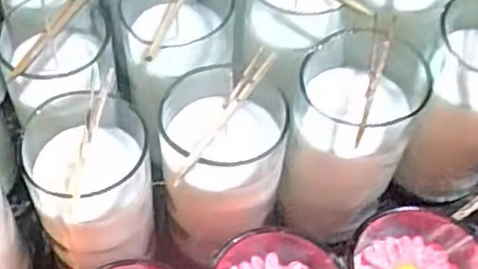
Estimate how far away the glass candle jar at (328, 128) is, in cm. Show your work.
Endpoints: (397, 38), (305, 235)
True size: about 13.1 cm
Size in the image = sqrt((397 - 305)^2 + (235 - 38)^2) = 217 px
Focal length: about 650 px
Depth = focal length * true size / size in the image = 650 * 13.1 / 217 = 39.2 cm
